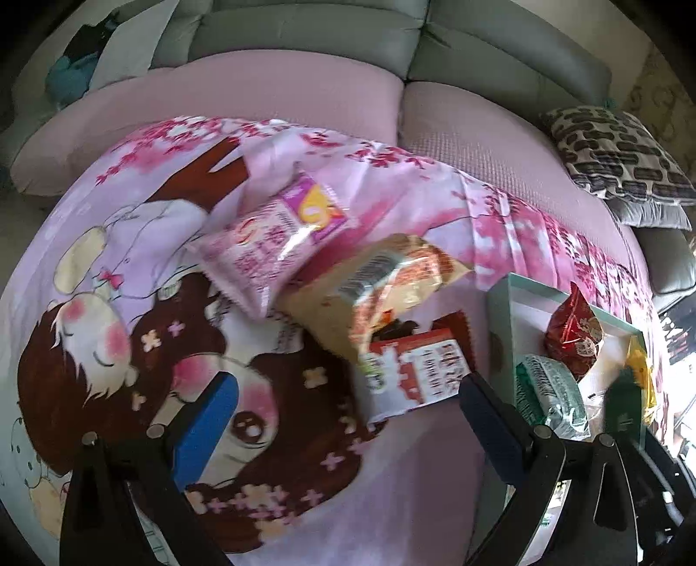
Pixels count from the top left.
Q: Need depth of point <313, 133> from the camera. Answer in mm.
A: That's 257 mm.
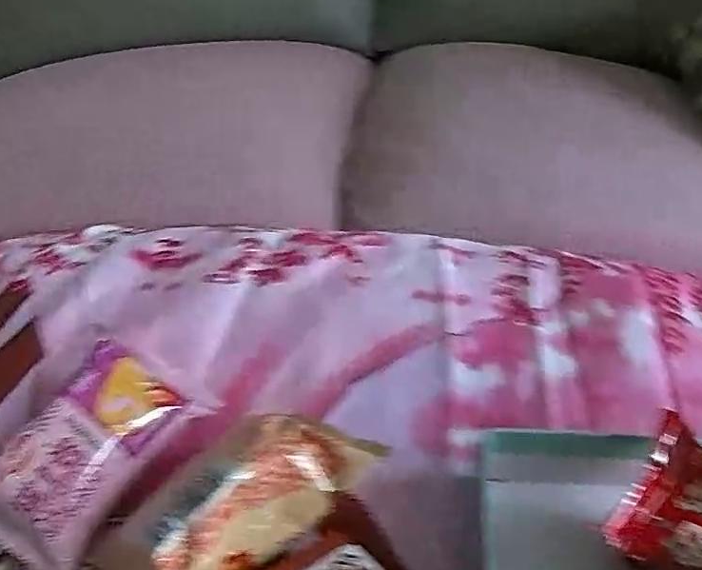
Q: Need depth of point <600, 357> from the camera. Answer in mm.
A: That's 275 mm.
